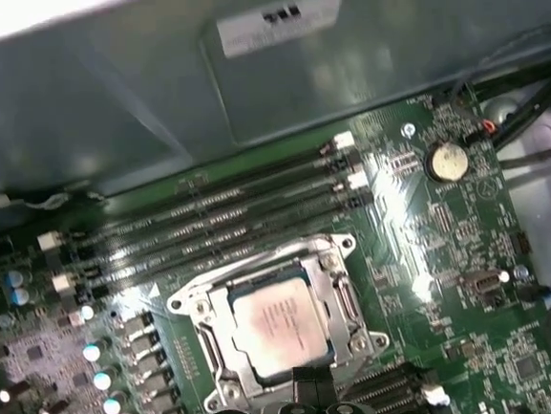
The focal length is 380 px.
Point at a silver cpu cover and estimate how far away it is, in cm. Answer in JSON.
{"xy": [275, 311], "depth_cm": 19.0}
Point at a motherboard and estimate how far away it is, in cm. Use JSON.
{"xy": [357, 246], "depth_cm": 20.3}
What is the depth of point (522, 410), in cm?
20.6
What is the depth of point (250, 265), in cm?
19.5
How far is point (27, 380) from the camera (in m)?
0.189
